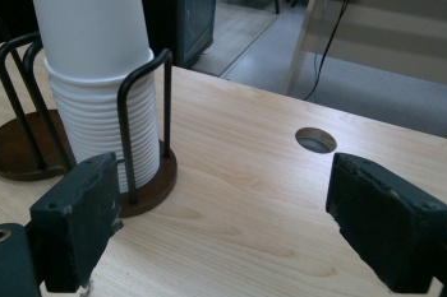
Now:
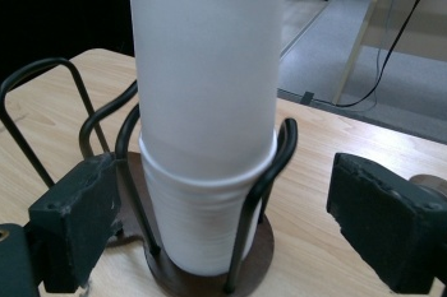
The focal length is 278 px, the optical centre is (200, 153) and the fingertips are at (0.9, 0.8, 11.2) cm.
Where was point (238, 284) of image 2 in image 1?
[141, 198]
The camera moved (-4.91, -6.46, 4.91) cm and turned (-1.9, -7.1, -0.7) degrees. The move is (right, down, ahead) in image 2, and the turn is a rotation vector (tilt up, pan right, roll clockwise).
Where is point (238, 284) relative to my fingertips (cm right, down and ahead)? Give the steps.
Same point in image 1: (141, 198)
Lens distortion: small
With the camera's turn undone = (141, 198) rotated by (1.9, 7.1, 0.7) degrees = (176, 187)
Parallax in y = 187 - 284 = -97 px
Pixels from centre = 187 - 153 = 34 px
Depth = (focal length * move down - pixels from centre * move ahead) / parallax = (278 * (-6.46) - 34 * 4.91) / (-97) = (-1795.88 - 166.94) / (-97) = -1962.82 / (-97) = 20.2 cm
Right of the camera = (x - centre x) * depth / focal length = (238 - 200) * 20.2 / 278 = 2.8 cm
Down from the camera = (y - centre y) * depth / focal length = (284 - 153) * 20.2 / 278 = 9.5 cm
From the fingertips = (right, down, depth) - fingertips = (2.8, 9.5, 20.2) - (0.9, 0.8, 11.2) = (1.9, 8.7, 9.0) cm
Between the fingers? no
